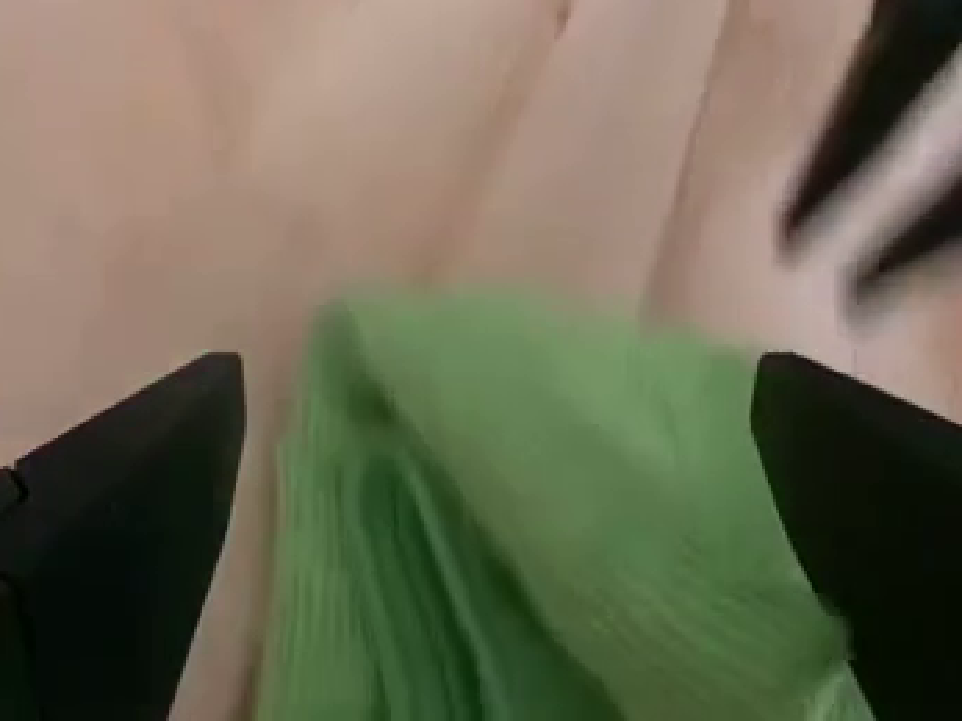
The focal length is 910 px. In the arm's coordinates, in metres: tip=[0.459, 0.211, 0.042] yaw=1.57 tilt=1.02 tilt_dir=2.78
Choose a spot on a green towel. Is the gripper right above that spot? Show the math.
Green towel: at (536, 569)
Where the gripper would land: (340, 494)
Gap right in the picture ≈ 0.035 m
Gap up in the picture ≈ -0.009 m
Picture right, in the arm's axes = (cos(yaw), sin(yaw)) = (cos(1.57), sin(1.57)) = (0.001, 1.000)
Picture up, in the arm's axes = (-sin(yaw), cos(yaw)) = (-1.000, 0.001)
Move = gap right · picture right + gap up · picture up = 0.035 · (0.001, 1.000) + (-0.009) · (-1.000, 0.001) = (0.009, 0.035) m
New position = tip + move = (0.459, 0.211) + (0.009, 0.035) = (0.468, 0.246) m
Distance to move = √(0.009² + 0.035²) = 0.036 m
Lined up (within 0.02 m)? 0.036 ≥ 0.02, so no
